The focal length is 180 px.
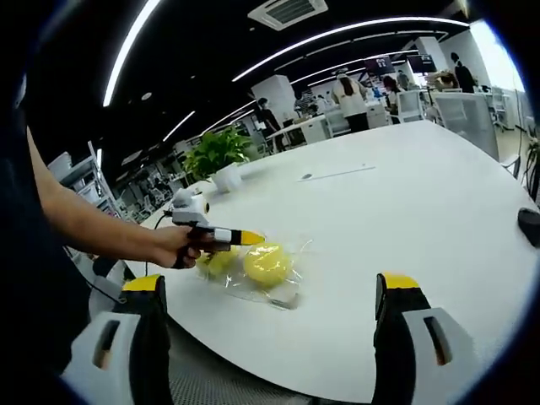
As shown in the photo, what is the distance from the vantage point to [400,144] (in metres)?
0.548

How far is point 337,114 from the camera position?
2765mm

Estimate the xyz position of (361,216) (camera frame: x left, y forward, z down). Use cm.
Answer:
(-18.4, 32.8, 3.5)

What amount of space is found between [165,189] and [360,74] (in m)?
7.581

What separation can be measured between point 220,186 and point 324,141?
2.309 ft

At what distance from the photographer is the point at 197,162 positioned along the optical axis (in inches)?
32.21

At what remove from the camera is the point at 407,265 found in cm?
18.5

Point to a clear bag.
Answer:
(278, 291)

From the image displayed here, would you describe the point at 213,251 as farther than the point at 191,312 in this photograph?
Yes

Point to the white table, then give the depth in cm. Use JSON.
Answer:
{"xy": [405, 212], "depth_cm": 27.2}

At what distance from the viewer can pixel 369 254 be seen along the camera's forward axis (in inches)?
9.48

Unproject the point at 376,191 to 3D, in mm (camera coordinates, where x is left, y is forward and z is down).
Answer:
(-253, 374, -17)

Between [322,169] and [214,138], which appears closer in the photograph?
[322,169]

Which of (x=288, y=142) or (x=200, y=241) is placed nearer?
(x=200, y=241)

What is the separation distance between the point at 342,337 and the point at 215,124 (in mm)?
6311

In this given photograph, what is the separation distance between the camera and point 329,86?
16.285 ft

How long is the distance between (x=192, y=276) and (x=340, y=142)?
0.937 m

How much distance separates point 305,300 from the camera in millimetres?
224

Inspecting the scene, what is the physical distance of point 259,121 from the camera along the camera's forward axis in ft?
17.581
